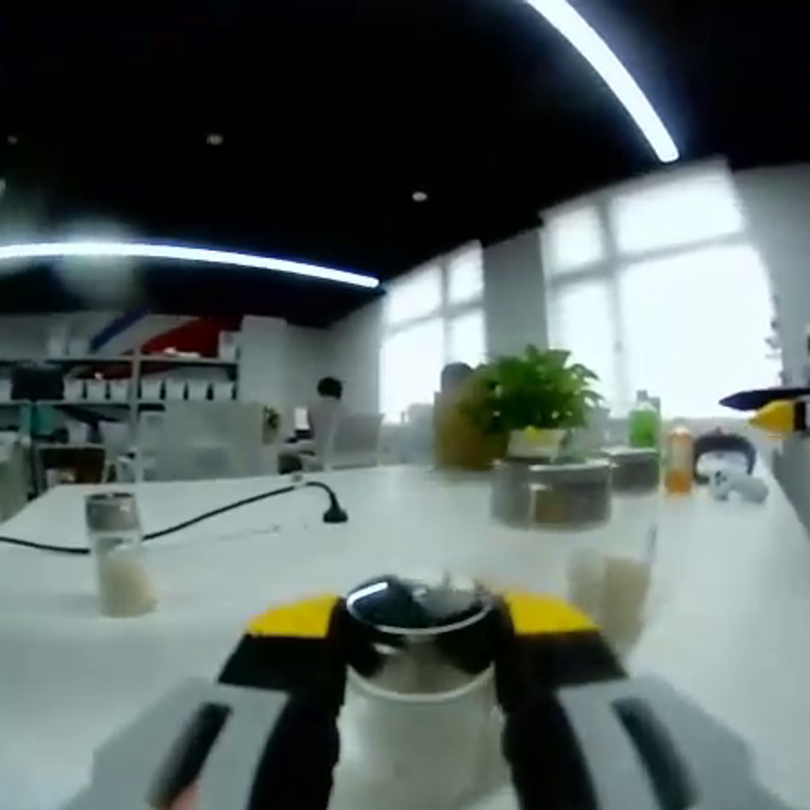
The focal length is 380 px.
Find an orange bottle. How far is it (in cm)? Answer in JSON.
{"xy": [680, 444], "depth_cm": 64.2}
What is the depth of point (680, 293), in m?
1.94
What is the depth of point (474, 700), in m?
0.09
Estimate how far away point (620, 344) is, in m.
2.33
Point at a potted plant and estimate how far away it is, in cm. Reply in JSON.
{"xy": [531, 398], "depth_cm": 95.8}
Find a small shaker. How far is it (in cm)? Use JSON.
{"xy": [111, 513], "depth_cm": 19.5}
